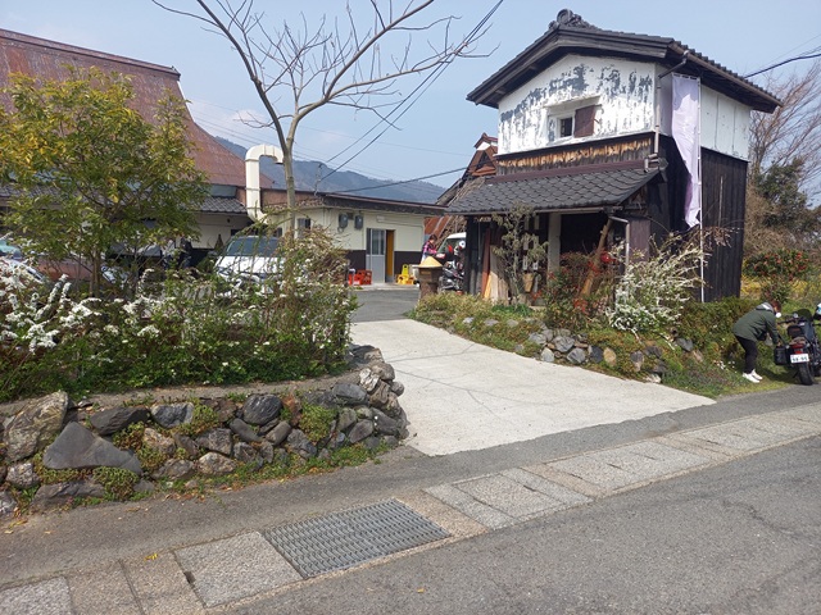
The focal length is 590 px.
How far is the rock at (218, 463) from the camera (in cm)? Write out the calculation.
Edge pixels: (196, 463), (235, 463)
Actual size ≈ 29.1 cm
Apparent size = 235 − 196 = 39 px
Distance from the camera = focal length × actual size / apparent size = 590 × 29.1 / 39 = 440.2 cm
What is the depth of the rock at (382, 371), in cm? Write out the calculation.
Edge pixels: (375, 363), (393, 380)
Actual size ≈ 22.0 cm
Apparent size = √((393 − 375)² + (380 − 363)²) = 25 px
Distance from the camera = focal length × actual size / apparent size = 590 × 22.0 / 25 = 519.2 cm
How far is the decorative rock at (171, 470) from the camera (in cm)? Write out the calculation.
Edge pixels: (154, 472), (194, 472)
Actual size ≈ 27.7 cm
Apparent size = 194 − 154 = 40 px
Distance from the camera = focal length × actual size / apparent size = 590 × 27.7 / 40 = 408.6 cm
